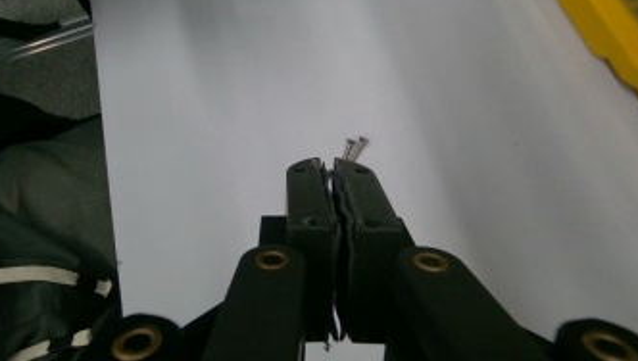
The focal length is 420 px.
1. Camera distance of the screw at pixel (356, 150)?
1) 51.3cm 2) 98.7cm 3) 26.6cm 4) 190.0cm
3
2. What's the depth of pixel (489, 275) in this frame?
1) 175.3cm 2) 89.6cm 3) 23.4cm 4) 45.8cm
3
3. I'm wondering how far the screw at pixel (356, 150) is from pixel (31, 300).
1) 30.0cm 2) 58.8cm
1
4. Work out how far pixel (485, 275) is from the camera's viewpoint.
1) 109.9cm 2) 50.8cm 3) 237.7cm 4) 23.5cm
4
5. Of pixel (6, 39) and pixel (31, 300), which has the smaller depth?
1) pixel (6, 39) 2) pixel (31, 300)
2
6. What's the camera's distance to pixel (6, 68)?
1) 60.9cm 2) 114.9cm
2
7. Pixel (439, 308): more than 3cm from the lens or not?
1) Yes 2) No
1
